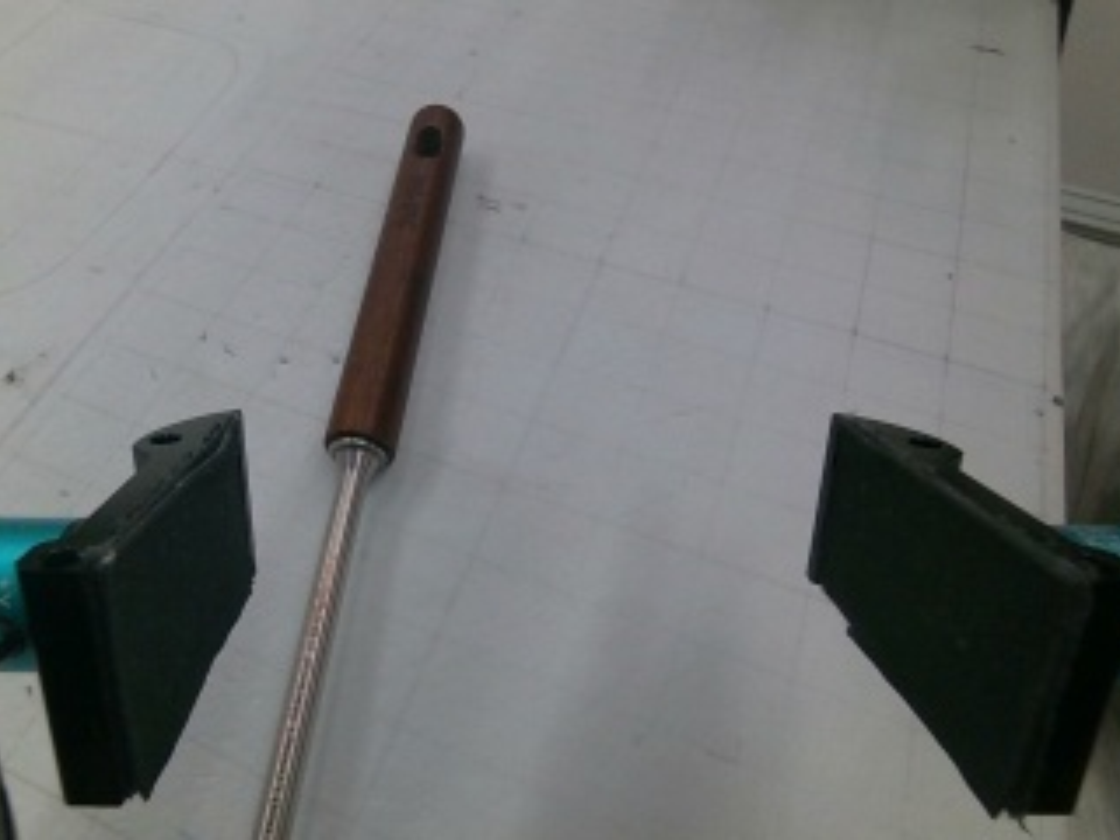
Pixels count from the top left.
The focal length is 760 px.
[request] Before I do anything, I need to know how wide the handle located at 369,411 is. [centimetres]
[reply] About 1.5 centimetres, judging by the image.
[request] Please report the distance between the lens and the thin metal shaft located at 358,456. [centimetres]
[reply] The thin metal shaft located at 358,456 sits about 17.9 centimetres away.
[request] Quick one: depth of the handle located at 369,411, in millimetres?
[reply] I'd estimate 178 millimetres.
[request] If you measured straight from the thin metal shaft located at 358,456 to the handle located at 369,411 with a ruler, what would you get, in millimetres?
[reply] About 11 millimetres, straight-line.
